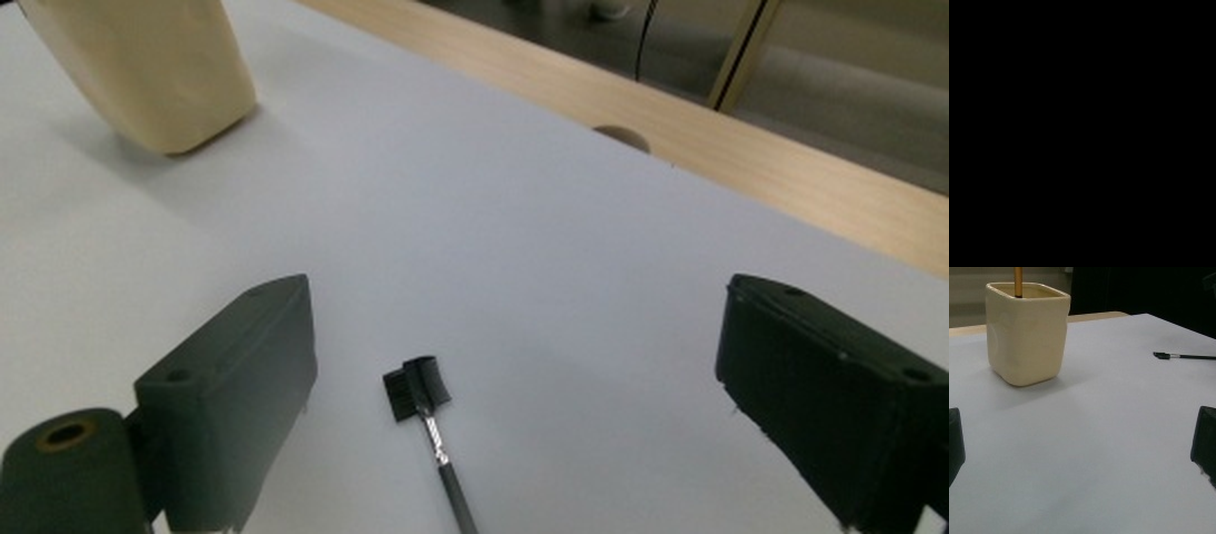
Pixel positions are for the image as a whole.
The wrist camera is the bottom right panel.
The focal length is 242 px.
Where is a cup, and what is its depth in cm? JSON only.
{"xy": [1027, 334], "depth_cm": 26.5}
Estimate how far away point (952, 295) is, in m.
1.372
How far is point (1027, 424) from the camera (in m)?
0.257
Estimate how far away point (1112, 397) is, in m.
0.318
